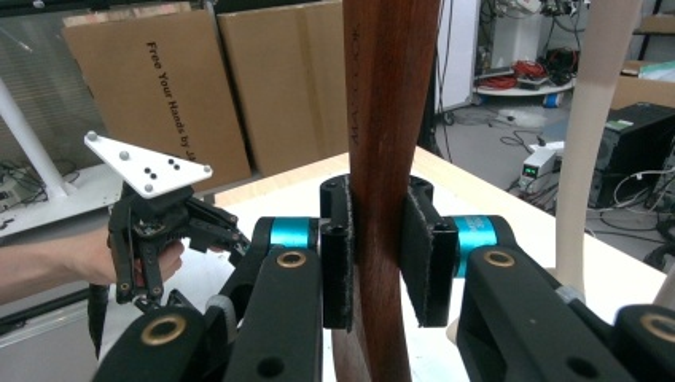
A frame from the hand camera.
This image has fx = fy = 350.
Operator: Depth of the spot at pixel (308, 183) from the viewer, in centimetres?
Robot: about 64.5 cm
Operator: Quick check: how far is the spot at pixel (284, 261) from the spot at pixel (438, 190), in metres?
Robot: about 0.531 m
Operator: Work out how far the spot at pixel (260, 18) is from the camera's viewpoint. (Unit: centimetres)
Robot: about 172.9 cm
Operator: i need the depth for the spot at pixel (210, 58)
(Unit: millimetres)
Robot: about 1785 mm
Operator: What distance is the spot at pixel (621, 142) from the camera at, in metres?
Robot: about 1.342 m
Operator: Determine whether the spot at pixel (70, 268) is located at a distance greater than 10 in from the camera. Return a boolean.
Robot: true
